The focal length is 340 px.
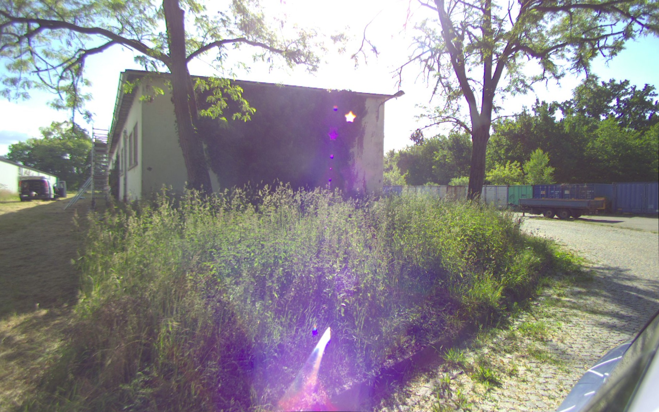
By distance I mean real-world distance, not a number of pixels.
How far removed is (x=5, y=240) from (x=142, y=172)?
3.48 metres

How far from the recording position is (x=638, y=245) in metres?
10.6

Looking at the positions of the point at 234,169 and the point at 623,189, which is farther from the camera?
the point at 623,189

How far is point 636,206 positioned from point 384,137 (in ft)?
82.7

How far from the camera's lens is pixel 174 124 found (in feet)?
26.2

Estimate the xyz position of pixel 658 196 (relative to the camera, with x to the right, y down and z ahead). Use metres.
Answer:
(25.58, -0.44, 26.16)

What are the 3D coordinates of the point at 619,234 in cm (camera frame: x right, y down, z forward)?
(1162, 122, 1347)

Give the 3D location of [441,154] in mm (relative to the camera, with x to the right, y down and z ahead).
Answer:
(21242, -8324, 61890)

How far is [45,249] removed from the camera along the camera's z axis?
7.42 meters

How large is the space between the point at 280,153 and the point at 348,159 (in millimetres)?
3183

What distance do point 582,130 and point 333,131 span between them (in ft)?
168

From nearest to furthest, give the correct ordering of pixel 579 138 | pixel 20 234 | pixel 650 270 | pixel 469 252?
pixel 469 252 < pixel 650 270 < pixel 20 234 < pixel 579 138

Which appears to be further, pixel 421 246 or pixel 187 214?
pixel 187 214

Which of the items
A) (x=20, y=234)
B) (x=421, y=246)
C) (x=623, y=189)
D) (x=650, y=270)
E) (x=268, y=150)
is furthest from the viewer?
(x=623, y=189)

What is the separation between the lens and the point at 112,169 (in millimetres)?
22524

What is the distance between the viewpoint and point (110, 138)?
21.4 meters

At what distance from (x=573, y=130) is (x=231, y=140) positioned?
53301 mm

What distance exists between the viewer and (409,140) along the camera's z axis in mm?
13467

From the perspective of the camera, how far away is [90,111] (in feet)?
34.0

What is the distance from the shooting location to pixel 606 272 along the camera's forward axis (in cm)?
698

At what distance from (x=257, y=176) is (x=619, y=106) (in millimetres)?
86242

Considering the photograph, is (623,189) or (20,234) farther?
(623,189)

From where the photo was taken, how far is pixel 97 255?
4.02m
